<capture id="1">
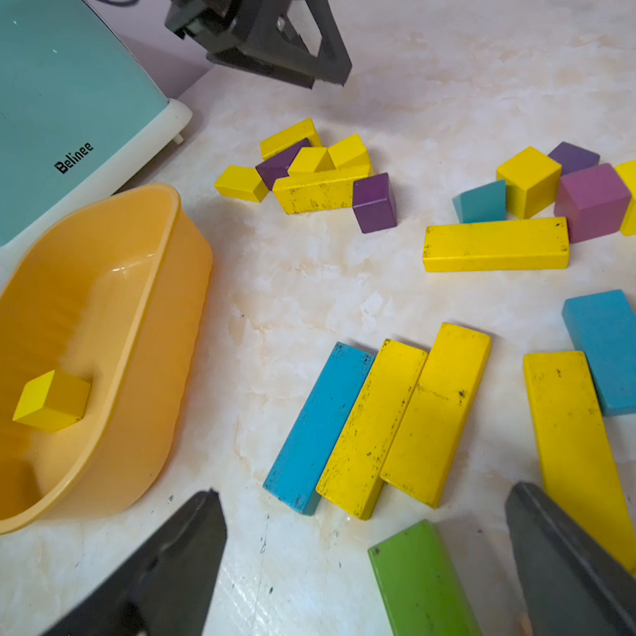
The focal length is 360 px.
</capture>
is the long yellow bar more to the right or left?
right

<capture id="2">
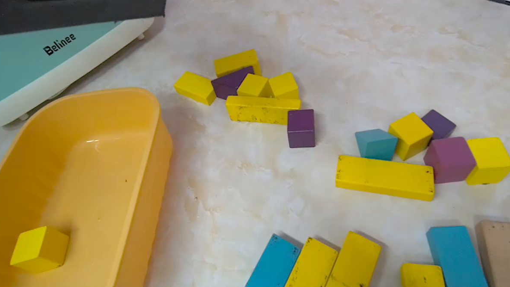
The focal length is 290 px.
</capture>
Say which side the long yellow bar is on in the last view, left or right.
right

